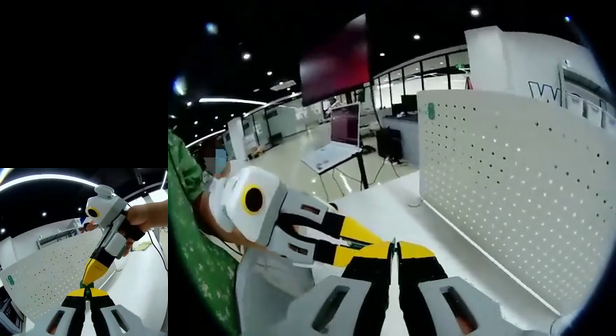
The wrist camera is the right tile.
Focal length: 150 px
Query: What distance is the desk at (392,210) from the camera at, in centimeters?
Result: The depth is 50.0 centimeters.
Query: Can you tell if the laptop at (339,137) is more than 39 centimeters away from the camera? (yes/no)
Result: yes
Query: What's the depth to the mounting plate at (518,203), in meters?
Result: The mounting plate at (518,203) sits about 0.200 meters away.
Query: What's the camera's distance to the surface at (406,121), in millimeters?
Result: 2327 millimeters.
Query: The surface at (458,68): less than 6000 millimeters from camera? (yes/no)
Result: yes
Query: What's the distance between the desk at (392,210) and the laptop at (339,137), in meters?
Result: Roughly 0.570 meters in a straight line.
